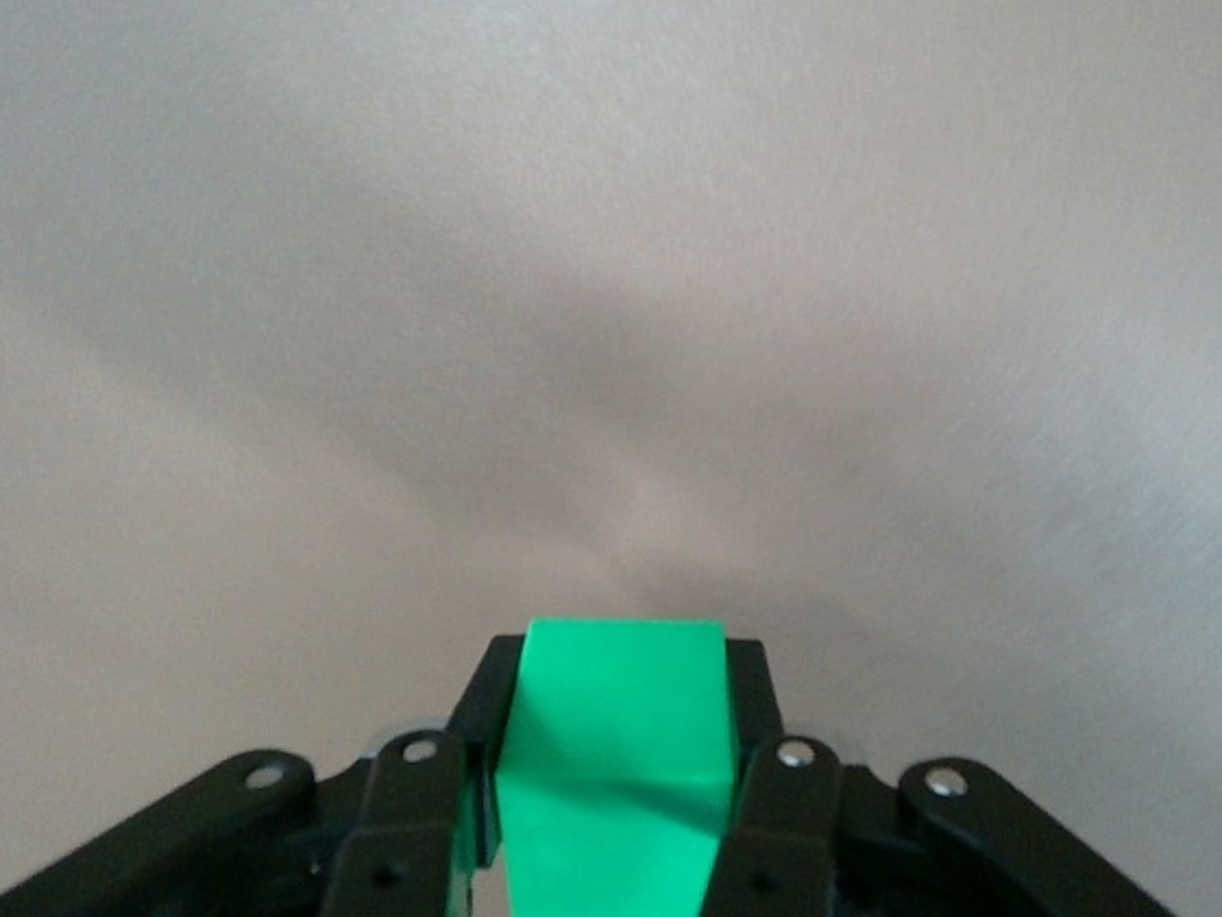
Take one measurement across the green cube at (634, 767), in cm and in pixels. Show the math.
Actual size ≈ 3.3 cm
Edges: (497, 767), (735, 767)
Size in the image = 735 - 497 = 238 px
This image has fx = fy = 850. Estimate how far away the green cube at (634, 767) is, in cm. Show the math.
Depth = focal length × actual size / size in the image = 850 × 3.3 / 238 = 11.8 cm
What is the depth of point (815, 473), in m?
0.211
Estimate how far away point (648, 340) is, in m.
0.209
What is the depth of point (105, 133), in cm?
20.5
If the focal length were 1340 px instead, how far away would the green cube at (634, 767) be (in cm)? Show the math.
Depth = focal length × actual size / size in the image = 1340 × 3.3 / 238 = 18.6 cm
